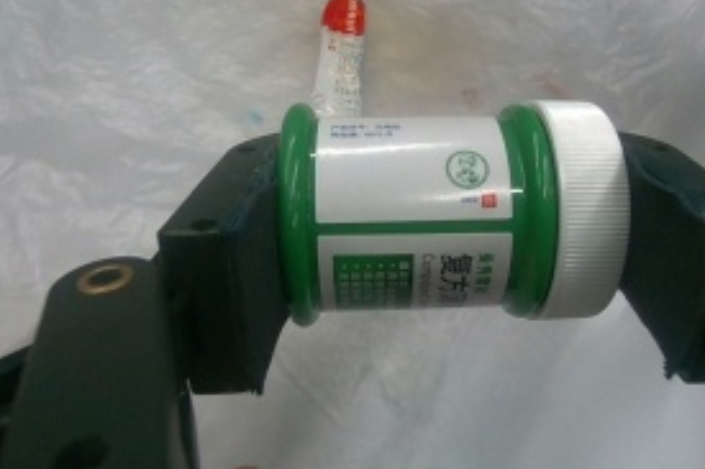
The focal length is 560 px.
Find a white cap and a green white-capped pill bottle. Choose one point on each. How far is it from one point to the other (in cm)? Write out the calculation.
White cap: pixel (590, 175), depth: about 8.2 cm
Green white-capped pill bottle: pixel (452, 211), depth: about 8.0 cm
Difference in the image plane: about 2.1 cm
Depth difference = 8.2 - 8.0 = 0.2 cm
Distance = sqrt(difference in the image plane^2 + depth difference^2) = sqrt(2.1^2 + 0.2^2) = 2.1 cm
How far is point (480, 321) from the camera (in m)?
0.205
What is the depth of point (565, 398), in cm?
19.0
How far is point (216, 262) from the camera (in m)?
0.066
